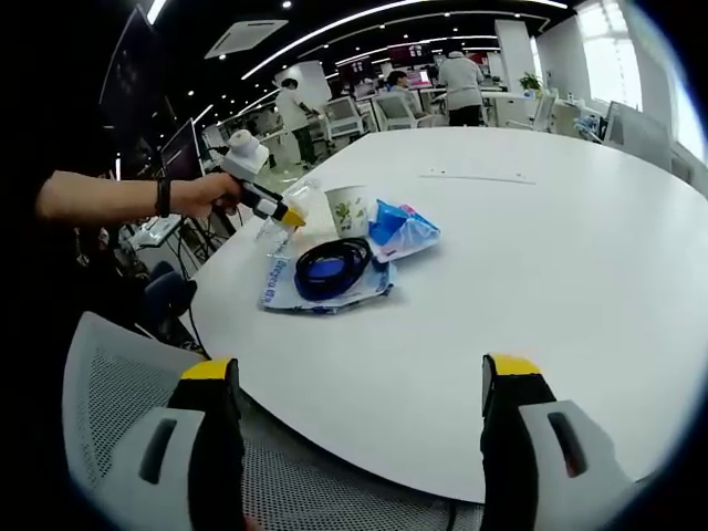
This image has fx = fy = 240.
the paper cup measured length - 8 cm.
farther from camera (the thin white strip at [254, 71] vs the paper cup) - The thin white strip.
width (the paper cup) - 5 cm.
Euclidean distance the thin white strip at [254, 71] to the paper cup at [347, 201] - 598 cm.
